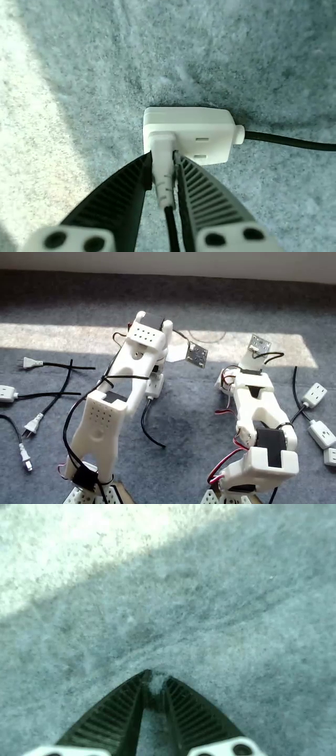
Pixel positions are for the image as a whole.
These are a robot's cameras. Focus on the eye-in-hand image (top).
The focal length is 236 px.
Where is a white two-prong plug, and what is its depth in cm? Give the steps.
Pixel: (162, 143)
Endpoints: (162, 132), (162, 208)
Apparent span = 208 - 132 = 76 px
True span ≈ 3.8 cm
Distance = focal length × true span / apparent span = 236 × 3.8 / 76 = 11.8 cm
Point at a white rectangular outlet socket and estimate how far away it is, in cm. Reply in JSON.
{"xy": [201, 123], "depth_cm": 12.5}
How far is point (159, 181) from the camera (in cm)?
11.4
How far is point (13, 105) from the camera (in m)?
0.128
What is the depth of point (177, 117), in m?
0.127
